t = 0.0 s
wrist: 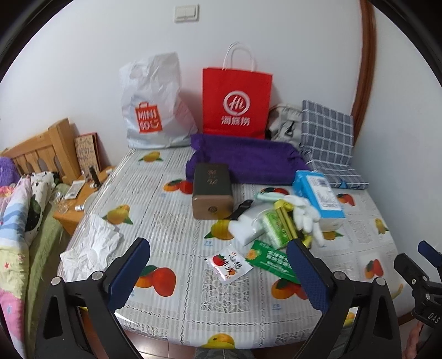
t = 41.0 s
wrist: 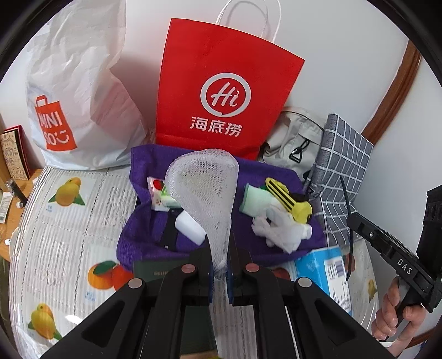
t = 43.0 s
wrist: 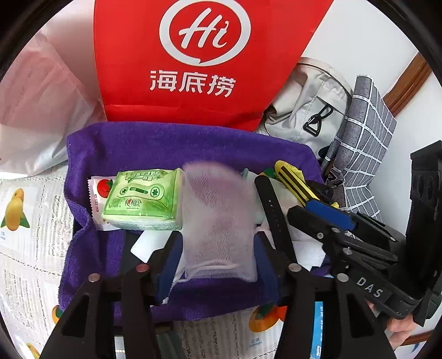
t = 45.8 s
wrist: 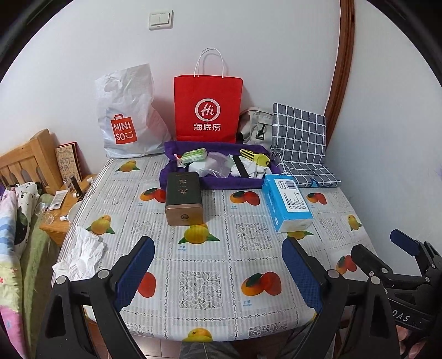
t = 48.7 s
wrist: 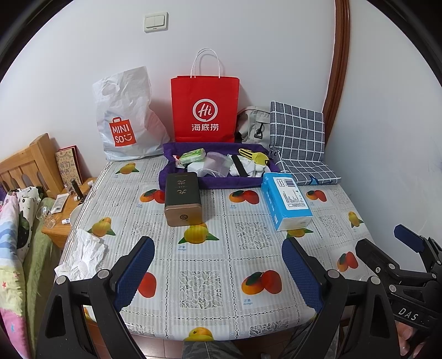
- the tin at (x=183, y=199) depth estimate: 36.2 cm
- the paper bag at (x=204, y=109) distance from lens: 53.2 cm
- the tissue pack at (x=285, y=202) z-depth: 37.9 cm
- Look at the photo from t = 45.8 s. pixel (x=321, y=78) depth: 55.5 cm
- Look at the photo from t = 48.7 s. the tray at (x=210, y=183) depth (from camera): 46.4 cm
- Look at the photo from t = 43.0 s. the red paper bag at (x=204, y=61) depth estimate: 13.6 cm
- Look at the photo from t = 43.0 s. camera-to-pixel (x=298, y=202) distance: 19.3 cm
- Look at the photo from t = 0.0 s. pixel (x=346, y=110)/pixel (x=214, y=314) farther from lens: pixel (x=346, y=110)
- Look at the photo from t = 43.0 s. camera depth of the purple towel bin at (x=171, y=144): 20.2 cm
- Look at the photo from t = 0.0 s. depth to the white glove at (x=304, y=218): 28.9 cm
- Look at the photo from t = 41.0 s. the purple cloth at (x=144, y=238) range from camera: 21.1 cm
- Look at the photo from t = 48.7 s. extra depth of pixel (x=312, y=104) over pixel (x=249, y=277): 35.7 cm
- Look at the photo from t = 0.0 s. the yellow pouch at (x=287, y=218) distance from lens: 27.9 cm
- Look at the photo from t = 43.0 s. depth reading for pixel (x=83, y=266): 10.6 cm
